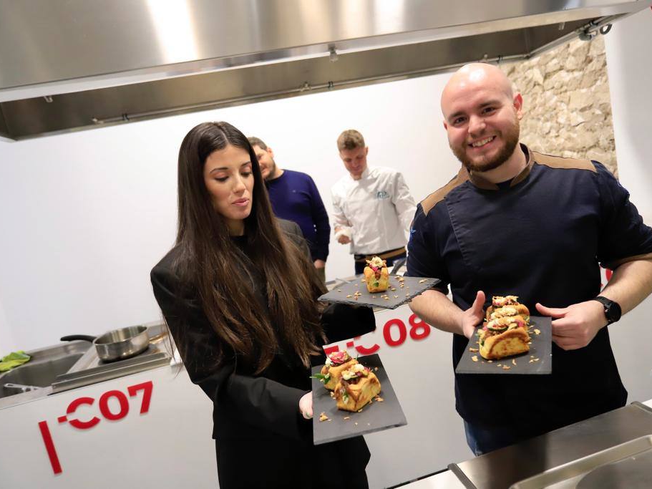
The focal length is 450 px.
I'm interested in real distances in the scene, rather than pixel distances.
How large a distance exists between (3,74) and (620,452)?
7.50 ft

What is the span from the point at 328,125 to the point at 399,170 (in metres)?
0.97

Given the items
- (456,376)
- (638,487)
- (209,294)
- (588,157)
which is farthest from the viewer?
(588,157)

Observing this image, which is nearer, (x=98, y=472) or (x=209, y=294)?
(x=209, y=294)

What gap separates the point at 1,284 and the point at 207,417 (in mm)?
3155

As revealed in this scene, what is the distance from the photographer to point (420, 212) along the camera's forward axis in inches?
63.3

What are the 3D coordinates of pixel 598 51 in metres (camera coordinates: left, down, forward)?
(-2.20, -1.56, 3.59)

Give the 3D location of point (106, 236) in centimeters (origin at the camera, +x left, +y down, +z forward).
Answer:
(220, -8, 458)

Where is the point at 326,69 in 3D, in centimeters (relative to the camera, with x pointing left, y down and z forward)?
(0, -112, 289)

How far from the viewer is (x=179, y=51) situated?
67.2 inches

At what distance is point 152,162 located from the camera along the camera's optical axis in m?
4.62

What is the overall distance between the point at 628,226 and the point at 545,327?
524 mm

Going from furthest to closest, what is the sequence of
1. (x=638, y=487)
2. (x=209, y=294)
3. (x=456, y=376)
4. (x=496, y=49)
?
(x=496, y=49), (x=456, y=376), (x=209, y=294), (x=638, y=487)

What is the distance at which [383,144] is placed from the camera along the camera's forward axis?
204 inches

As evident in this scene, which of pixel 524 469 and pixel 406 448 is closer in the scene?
pixel 524 469

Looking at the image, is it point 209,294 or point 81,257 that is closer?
point 209,294

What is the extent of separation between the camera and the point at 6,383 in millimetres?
2635

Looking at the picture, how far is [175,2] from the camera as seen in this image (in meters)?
1.69

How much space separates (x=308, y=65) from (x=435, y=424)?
2387mm

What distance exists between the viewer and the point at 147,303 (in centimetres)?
477

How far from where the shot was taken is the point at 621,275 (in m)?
1.42

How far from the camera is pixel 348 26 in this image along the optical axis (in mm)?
1766

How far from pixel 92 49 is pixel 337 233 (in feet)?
9.13
